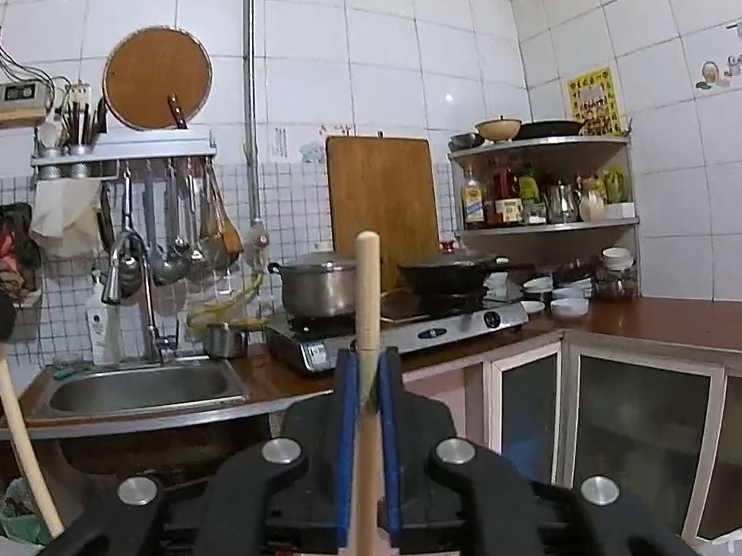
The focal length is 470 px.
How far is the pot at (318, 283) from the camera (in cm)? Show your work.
Actual size ≈ 17.7 cm
Opposite edges: (311, 252), (314, 319)
Apparent size = √((314 − 311)² + (319 − 252)²) = 67 px
Distance from the camera = focal length × actual size / apparent size = 470 × 17.7 / 67 = 124.2 cm
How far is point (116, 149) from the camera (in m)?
1.262
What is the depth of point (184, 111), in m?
1.414
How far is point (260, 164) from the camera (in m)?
1.538
